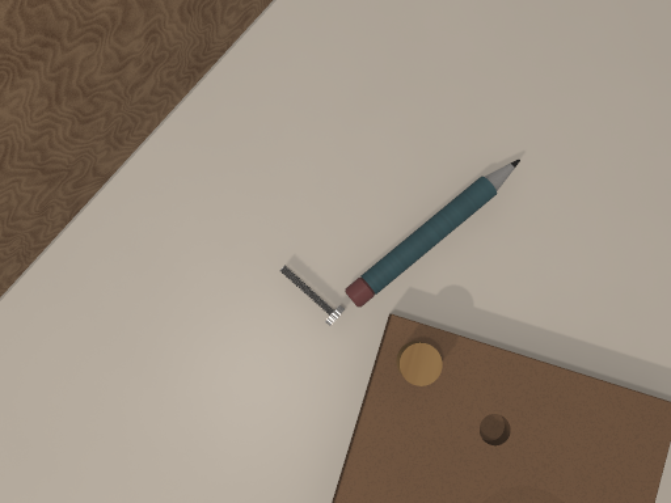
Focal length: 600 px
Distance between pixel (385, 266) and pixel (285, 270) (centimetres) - 4.3 cm
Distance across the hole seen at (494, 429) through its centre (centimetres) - 1.3 cm
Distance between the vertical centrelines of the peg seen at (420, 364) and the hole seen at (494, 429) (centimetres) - 4.1 cm
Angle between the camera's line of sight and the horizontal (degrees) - 85°
